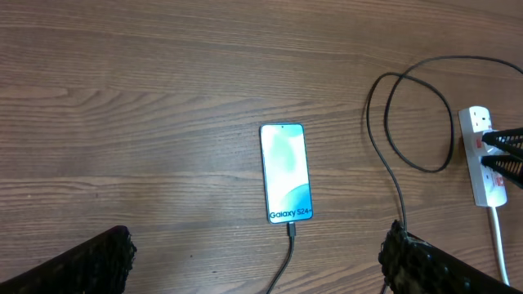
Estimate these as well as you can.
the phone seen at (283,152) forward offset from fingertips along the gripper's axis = 31.4 centimeters
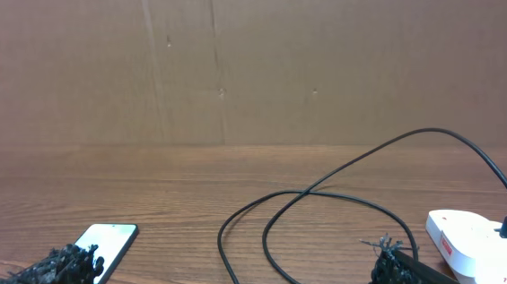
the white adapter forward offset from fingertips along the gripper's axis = 12.4 centimeters
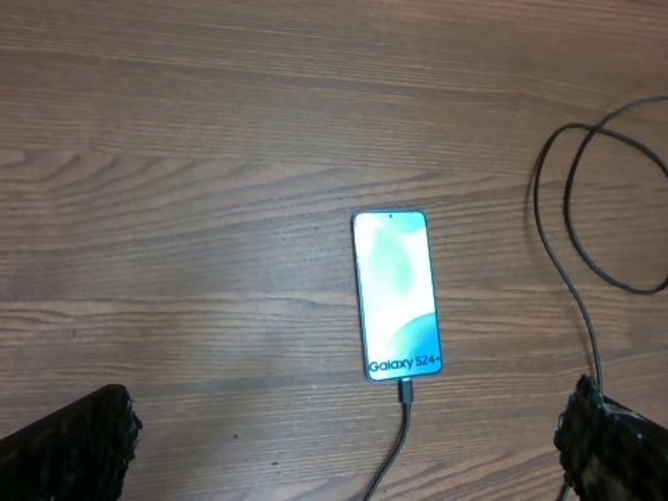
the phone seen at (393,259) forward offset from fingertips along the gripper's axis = 31.4 centimeters
